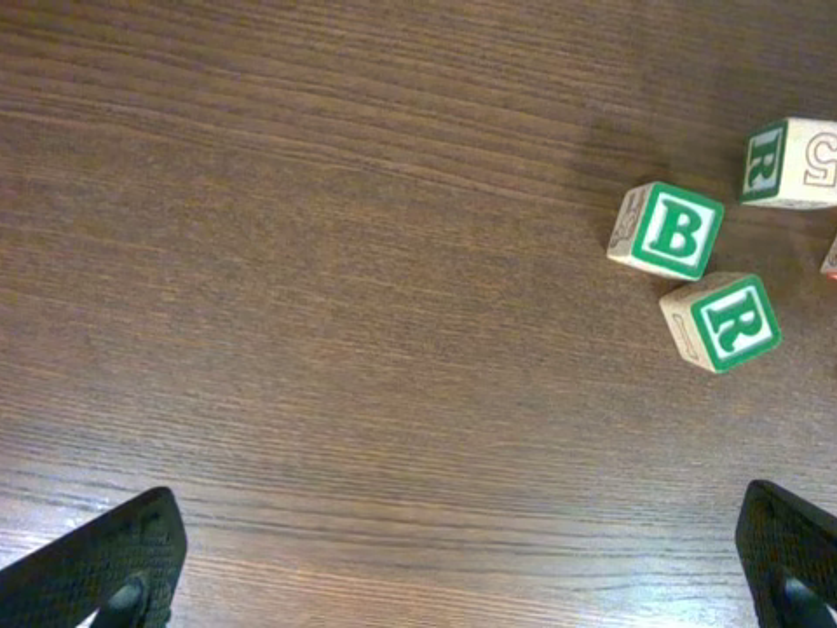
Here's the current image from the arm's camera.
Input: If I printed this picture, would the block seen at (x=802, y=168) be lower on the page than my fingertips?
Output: No
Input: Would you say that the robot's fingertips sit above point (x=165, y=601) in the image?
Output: Yes
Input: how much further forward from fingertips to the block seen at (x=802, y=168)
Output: About 14.4 cm
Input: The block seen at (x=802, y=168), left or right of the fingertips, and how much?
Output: Right 12.7 cm
